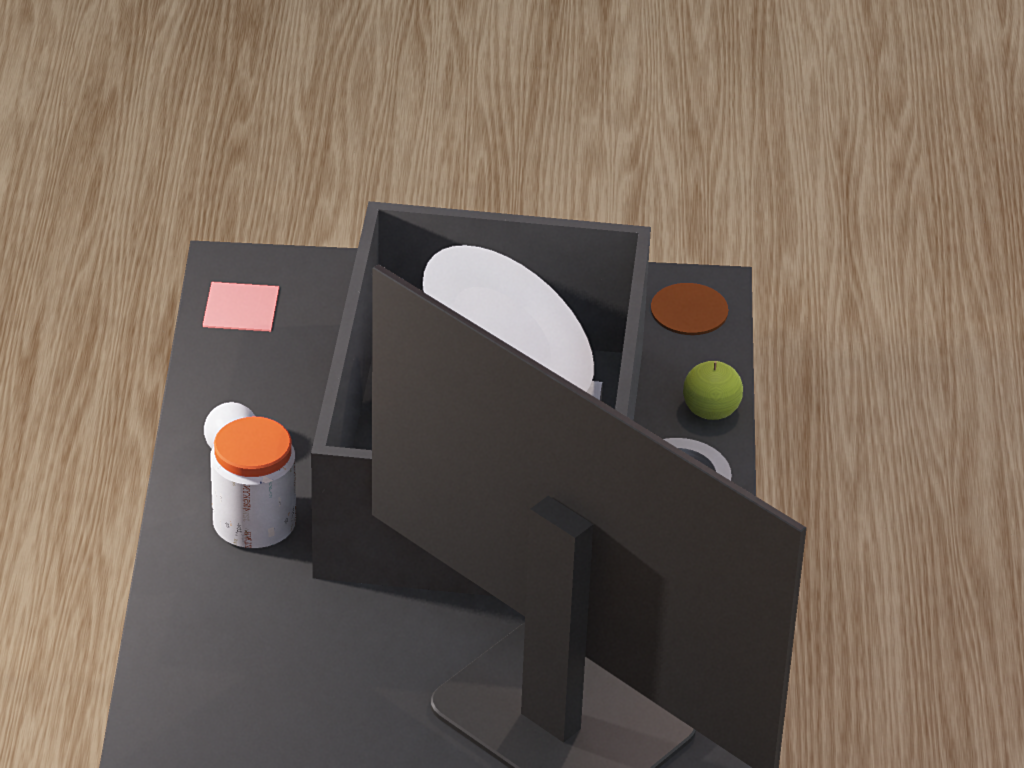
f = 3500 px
<question>For this image, determine the depth of the tile at (241, 306). Measure in m. A rough figure will do. Just the number.</question>
<answer>3.8</answer>
<question>How far is the monitor at (579, 554) from me, looking through this camera? Measure in m. A rough figure will do. Just the number.</question>
<answer>3.2</answer>
<question>Between the tile at (241, 306) and the monitor at (579, 554), how far is it? Measure in m. A rough figure will do. Just the number.</question>
<answer>0.8</answer>
<question>From the viewpoint of this shot, is the spot at (732, 738) under 1 m away? Reply YES or NO.</question>
<answer>NO</answer>
<question>Which is farther from the spot the photo was taken from, the spot at (336, 415) or the spot at (224, 74)?</question>
<answer>spot at (224, 74)</answer>
<question>Depth reading at the spot at (731, 527)? Measure in m. A rough figure will do. Just the number.</question>
<answer>3.0</answer>
<question>Find the distance between the plate at (512, 308) and the camera. Measure in m. A rough figure will do. Just the number.</question>
<answer>3.6</answer>
